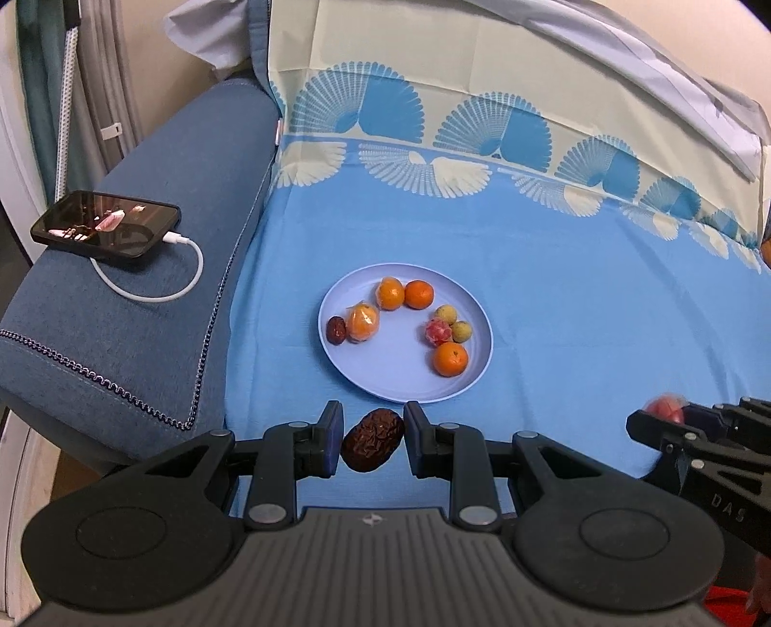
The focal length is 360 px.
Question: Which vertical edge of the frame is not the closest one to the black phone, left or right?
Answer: right

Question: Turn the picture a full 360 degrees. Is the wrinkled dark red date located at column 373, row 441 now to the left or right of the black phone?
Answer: right

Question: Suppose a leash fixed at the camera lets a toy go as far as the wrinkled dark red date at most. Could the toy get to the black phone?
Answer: no

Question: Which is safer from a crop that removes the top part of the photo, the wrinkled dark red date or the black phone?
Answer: the wrinkled dark red date

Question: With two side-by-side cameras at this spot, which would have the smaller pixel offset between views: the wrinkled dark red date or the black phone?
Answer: the black phone

